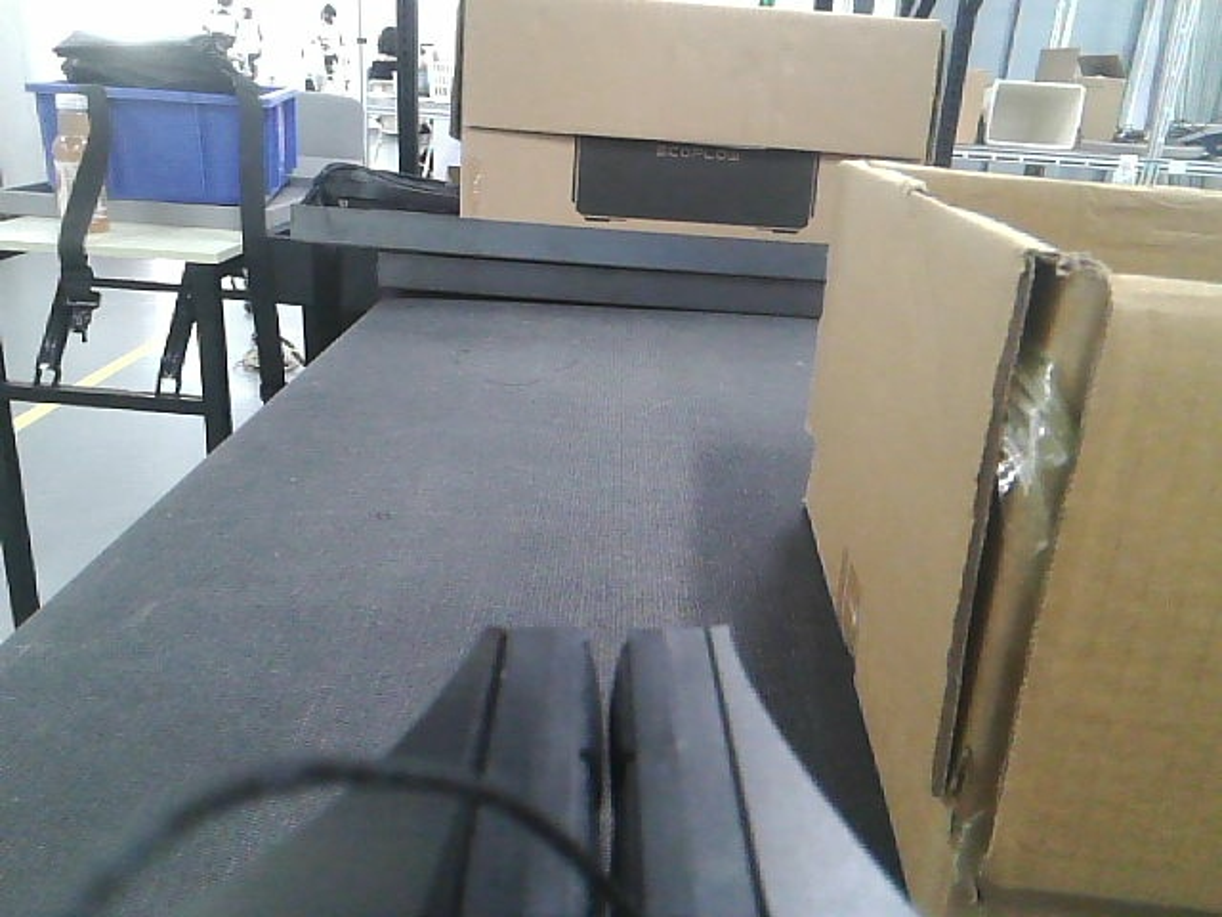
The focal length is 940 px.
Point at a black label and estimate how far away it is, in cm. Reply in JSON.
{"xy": [646, 180], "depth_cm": 92.9}
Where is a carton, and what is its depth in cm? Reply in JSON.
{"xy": [659, 115], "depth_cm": 91.1}
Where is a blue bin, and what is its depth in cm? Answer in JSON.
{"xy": [176, 138], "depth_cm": 128.0}
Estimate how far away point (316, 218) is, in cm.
92.5
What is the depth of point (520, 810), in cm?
7.3
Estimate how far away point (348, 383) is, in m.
0.71
